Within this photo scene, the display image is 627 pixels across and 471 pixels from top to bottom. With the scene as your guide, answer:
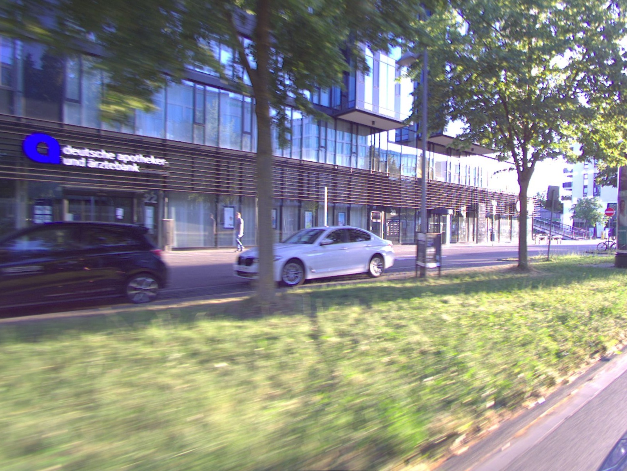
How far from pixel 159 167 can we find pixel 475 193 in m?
26.5

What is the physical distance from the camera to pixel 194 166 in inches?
770

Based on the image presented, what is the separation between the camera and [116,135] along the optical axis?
17065mm

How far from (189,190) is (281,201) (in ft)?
18.2

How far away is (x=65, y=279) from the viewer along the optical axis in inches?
253

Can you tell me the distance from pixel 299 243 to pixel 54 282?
5084mm

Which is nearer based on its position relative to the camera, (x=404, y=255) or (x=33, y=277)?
(x=33, y=277)

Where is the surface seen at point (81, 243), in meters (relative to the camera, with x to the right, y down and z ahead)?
(-3.80, 0.12, 6.60)

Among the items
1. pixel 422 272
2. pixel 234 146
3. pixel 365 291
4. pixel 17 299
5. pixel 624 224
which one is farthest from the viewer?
pixel 234 146

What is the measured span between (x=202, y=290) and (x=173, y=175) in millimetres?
11583

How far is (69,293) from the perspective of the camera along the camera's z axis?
6.42 metres

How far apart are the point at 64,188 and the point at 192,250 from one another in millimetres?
5619

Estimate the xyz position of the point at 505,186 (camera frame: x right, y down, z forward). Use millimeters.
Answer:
(20398, -4984, 40364)

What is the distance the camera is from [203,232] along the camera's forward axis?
1998 centimetres

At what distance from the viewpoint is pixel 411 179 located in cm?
3016

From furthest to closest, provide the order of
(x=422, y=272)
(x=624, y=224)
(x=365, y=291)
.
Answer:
(x=624, y=224), (x=422, y=272), (x=365, y=291)

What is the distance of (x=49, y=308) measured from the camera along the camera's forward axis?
271 inches

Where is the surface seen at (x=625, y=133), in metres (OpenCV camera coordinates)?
(8.50, -2.66, 10.16)

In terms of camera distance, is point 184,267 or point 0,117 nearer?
point 184,267

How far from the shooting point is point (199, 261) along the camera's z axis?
14.5m

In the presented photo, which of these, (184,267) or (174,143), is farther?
(174,143)

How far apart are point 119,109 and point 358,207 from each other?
23.3m

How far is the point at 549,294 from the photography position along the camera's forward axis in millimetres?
7839
